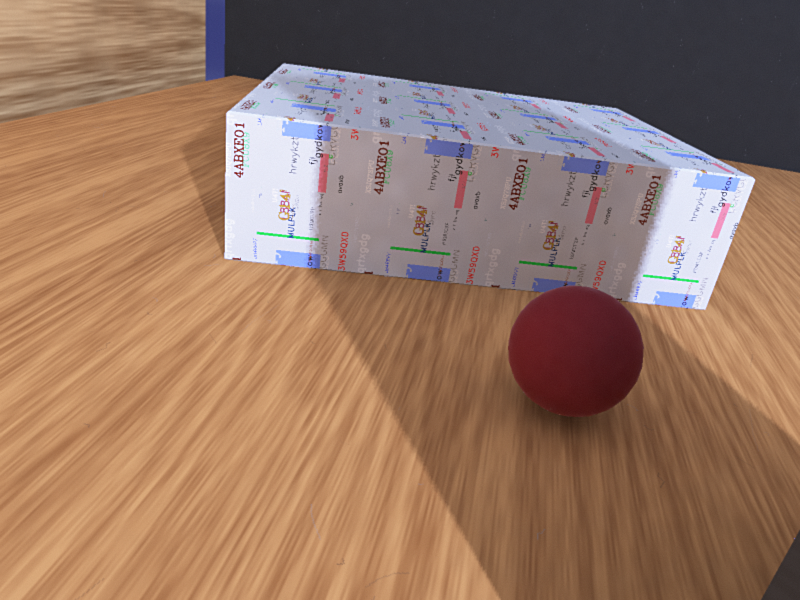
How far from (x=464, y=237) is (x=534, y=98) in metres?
0.173

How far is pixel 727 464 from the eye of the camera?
18.6 centimetres

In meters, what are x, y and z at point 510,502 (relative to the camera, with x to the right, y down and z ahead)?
(0.028, 0.051, 0.160)

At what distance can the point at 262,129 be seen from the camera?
0.802 feet

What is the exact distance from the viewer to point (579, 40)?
0.630 metres

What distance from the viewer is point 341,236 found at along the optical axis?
265mm

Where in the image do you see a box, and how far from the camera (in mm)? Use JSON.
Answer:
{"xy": [473, 189], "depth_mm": 258}

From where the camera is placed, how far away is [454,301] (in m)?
0.261

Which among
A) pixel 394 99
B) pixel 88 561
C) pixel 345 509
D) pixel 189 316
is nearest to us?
pixel 88 561

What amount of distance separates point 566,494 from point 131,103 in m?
0.485

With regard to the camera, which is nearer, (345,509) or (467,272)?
(345,509)

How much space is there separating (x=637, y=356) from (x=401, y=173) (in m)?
0.120

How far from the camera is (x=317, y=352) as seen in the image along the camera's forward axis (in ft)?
0.695

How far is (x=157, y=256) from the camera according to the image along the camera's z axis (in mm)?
262

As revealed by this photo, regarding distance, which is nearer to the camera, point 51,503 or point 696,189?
point 51,503

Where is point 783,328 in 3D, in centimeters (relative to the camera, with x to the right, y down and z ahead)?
(17.0, 1.3, 28.1)

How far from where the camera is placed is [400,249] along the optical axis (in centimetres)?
26.9

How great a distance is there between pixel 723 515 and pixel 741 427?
49 mm
